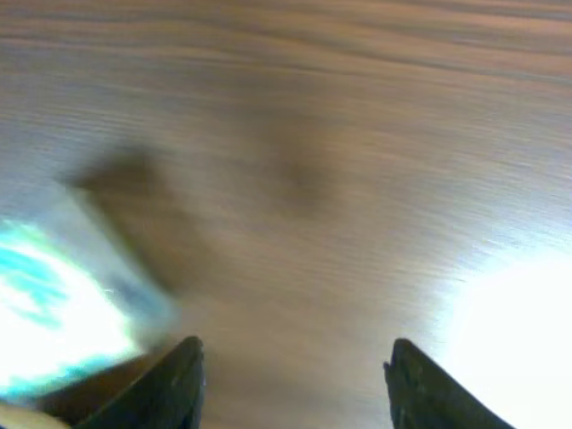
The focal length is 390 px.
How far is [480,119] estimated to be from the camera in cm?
10.0

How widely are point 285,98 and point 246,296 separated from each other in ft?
0.214

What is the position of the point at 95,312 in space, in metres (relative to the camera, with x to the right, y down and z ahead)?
(-0.061, 0.031, 0.126)

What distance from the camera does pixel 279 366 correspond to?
0.140 meters

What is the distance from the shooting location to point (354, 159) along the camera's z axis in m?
0.109

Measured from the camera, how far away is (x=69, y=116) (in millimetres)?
120

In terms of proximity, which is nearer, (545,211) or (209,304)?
(545,211)

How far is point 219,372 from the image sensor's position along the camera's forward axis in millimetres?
146

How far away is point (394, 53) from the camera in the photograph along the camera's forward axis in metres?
0.098

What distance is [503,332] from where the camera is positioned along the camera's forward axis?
11.9 cm

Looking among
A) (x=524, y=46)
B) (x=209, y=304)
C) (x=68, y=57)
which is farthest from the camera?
(x=209, y=304)

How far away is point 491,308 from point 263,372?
0.080 m

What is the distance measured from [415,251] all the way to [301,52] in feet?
0.211

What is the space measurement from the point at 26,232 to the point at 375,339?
0.115m

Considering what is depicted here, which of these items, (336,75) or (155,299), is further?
(155,299)

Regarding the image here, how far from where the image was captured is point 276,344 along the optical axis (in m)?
0.137

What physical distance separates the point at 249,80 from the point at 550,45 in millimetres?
75

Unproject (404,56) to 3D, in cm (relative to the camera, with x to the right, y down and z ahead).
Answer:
(3.0, -4.0, 9.8)

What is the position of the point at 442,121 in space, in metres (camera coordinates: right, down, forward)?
(0.041, -0.024, 0.101)

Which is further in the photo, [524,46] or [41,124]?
[41,124]

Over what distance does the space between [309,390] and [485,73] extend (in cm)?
11.6

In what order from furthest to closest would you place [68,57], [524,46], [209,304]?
[209,304] > [68,57] > [524,46]

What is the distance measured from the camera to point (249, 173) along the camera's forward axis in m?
0.116
